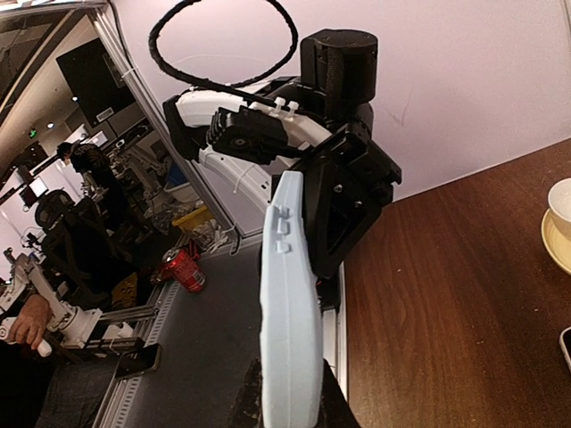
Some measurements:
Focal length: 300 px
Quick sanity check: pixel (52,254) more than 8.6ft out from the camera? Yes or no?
No.
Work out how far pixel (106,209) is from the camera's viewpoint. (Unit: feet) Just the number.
10.2
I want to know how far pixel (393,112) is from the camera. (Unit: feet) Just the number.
2.0
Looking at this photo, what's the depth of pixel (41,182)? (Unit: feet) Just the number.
9.0
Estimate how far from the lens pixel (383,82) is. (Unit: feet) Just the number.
1.9
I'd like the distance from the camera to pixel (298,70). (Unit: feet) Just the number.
1.9
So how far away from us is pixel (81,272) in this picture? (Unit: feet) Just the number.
5.0
